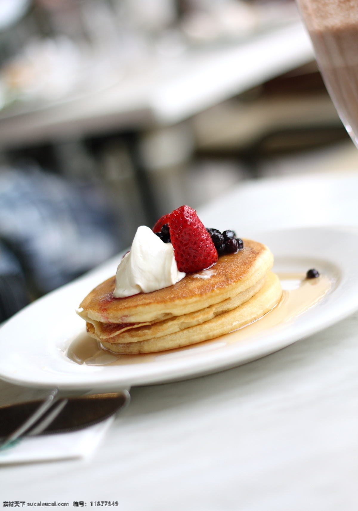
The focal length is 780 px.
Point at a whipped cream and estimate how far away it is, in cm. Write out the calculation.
Position in the image: (146, 266)
Edge pixels: (120, 297), (165, 243)
Apparent size = sqrt((165 - 120)**2 + (297 - 243)**2) = 70 px
Actual size ~ 3.6 cm
Depth = focal length * actual size / apparent size = 780 * 3.6 / 70 = 40.1 cm
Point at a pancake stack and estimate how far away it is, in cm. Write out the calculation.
Position in the image: (186, 305)
Edge pixels: (89, 333), (277, 279)
Apparent size = sqrt((277 - 89)**2 + (333 - 279)**2) = 196 px
Actual size ~ 9.6 cm
Depth = focal length * actual size / apparent size = 780 * 9.6 / 196 = 38.2 cm
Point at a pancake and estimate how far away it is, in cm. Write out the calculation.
Position in the image: (181, 292)
Edge pixels: (83, 317), (271, 264)
Apparent size = sqrt((271 - 83)**2 + (317 - 264)**2) = 195 px
Actual size ~ 9.6 cm
Depth = focal length * actual size / apparent size = 780 * 9.6 / 195 = 38.4 cm
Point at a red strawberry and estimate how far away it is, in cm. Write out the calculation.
Position in the image: (191, 241)
Edge pixels: (178, 207), (201, 269)
Apparent size = sqrt((201 - 178)**2 + (269 - 207)**2) = 66 px
Actual size ~ 3.4 cm
Depth = focal length * actual size / apparent size = 780 * 3.4 / 66 = 40.2 cm
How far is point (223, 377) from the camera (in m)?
0.347
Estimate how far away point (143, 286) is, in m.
0.389
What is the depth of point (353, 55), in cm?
38.5
